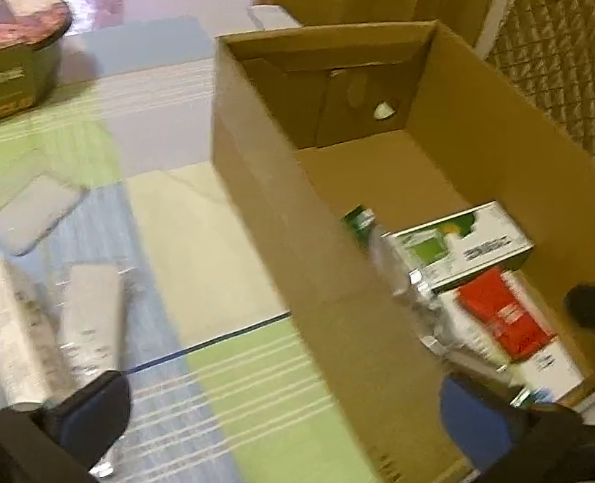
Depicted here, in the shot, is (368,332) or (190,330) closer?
(368,332)

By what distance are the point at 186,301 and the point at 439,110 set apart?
29.0cm

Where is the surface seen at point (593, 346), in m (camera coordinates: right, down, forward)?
(0.227, 0.080, 0.367)

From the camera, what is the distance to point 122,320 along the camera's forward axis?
0.342 m

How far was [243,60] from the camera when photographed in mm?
398

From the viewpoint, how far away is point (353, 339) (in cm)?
29.0

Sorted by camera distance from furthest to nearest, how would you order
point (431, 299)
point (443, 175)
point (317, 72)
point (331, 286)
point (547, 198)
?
point (443, 175), point (317, 72), point (547, 198), point (431, 299), point (331, 286)

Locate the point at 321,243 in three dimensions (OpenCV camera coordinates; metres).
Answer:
(0.013, 0.001, 0.295)

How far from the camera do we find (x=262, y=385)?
1.130ft

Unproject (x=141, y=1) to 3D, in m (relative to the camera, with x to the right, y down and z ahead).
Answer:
(-0.370, -0.578, 1.172)

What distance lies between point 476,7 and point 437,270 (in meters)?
0.747

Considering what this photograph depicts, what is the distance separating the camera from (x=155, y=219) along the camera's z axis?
422 millimetres

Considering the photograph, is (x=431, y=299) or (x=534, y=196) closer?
(x=431, y=299)

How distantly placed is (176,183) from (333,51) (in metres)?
0.172

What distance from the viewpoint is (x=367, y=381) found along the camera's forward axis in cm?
28.7

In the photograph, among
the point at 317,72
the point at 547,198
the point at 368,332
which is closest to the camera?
the point at 368,332

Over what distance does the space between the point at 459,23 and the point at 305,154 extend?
624 mm

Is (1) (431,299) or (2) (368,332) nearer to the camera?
(2) (368,332)

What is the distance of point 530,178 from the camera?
0.406 m

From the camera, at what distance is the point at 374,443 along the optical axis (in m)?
0.300

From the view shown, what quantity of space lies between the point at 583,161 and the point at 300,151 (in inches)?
9.99

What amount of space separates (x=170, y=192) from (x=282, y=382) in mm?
191

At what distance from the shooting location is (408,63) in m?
0.474
